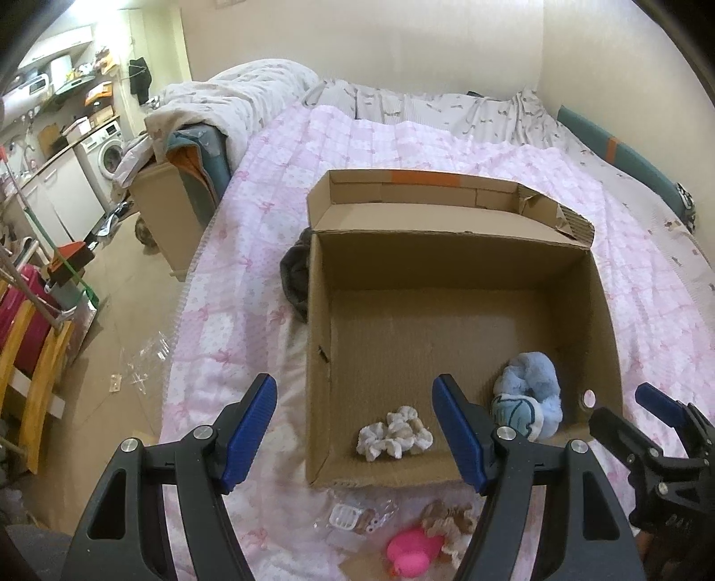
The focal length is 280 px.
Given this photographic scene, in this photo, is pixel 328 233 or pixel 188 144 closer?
pixel 328 233

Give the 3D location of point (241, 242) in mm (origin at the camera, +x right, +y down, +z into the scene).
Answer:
(-160, -87, 359)

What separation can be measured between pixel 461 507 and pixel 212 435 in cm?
23.4

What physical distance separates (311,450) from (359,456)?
91 mm

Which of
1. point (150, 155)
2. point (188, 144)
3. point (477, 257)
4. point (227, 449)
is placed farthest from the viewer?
point (150, 155)

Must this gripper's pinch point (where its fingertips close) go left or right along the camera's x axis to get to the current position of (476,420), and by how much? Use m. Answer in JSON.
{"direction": "right", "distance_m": 0.041}

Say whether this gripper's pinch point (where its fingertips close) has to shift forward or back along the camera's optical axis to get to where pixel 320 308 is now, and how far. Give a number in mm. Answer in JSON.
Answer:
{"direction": "forward", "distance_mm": 93}

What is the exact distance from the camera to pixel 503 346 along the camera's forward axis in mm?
276

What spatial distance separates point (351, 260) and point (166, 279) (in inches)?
48.67

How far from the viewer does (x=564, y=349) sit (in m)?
0.255

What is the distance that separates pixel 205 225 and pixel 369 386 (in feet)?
1.481

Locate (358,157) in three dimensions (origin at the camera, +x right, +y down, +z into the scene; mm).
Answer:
(11, -367, 618)

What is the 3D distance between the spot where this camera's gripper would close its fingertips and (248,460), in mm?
67

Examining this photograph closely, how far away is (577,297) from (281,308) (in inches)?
13.93

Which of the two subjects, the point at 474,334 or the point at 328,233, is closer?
the point at 328,233

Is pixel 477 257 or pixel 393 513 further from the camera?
pixel 477 257

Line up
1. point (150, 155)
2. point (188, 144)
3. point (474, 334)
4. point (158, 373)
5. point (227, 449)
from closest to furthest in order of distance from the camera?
point (227, 449) → point (474, 334) → point (188, 144) → point (150, 155) → point (158, 373)

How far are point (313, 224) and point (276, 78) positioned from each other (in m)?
0.929

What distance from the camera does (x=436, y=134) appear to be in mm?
679

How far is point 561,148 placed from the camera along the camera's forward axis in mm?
776

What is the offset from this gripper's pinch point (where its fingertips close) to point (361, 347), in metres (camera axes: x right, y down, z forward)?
(0.007, 0.010, 0.150)

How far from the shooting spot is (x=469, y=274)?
270 mm

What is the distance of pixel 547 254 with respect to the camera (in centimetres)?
22.4

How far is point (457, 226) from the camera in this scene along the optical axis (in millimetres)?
224

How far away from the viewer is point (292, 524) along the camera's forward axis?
7.20 inches

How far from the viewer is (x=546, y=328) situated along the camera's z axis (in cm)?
28.2

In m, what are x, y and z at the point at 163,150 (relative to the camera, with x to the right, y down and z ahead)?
(-0.353, -0.285, 0.358)
